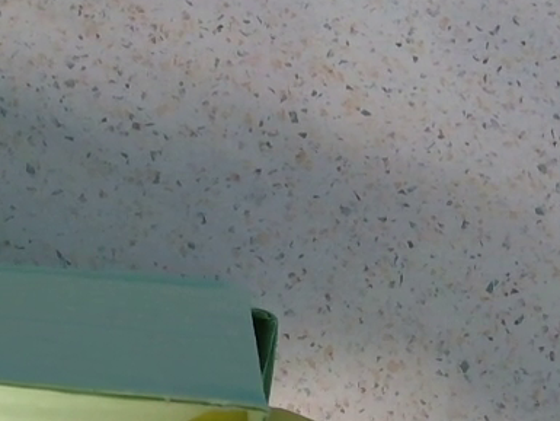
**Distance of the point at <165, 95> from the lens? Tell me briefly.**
8.3 inches or so.

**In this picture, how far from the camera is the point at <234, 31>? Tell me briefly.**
Roughly 8.7 inches from the viewpoint.

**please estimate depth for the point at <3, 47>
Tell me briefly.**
8.1 inches from the camera.

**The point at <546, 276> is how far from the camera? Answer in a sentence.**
It's roughly 8.8 inches from the lens.

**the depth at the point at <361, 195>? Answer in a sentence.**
Its depth is about 8.5 inches.

